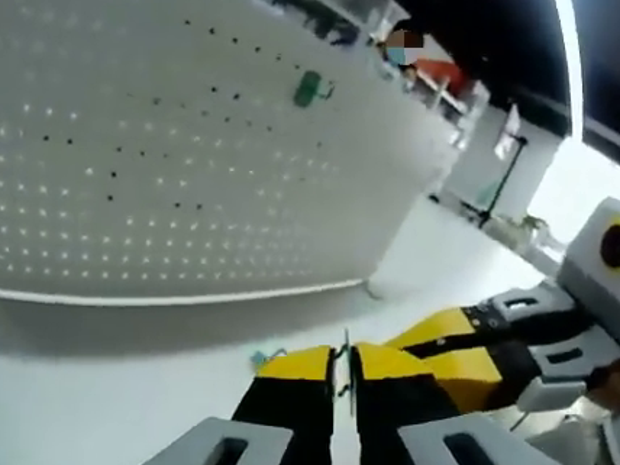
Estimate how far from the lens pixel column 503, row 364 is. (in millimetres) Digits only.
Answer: 99
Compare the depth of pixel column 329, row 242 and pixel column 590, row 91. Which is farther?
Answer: pixel column 590, row 91
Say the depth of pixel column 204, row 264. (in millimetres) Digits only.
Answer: 386
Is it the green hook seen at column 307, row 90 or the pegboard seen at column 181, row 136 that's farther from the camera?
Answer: green hook
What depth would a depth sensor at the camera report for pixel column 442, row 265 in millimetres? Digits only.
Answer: 949
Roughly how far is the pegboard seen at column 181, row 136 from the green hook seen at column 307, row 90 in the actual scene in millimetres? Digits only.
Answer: 147
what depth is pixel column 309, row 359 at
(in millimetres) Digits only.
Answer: 100
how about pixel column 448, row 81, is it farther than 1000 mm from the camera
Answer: Yes
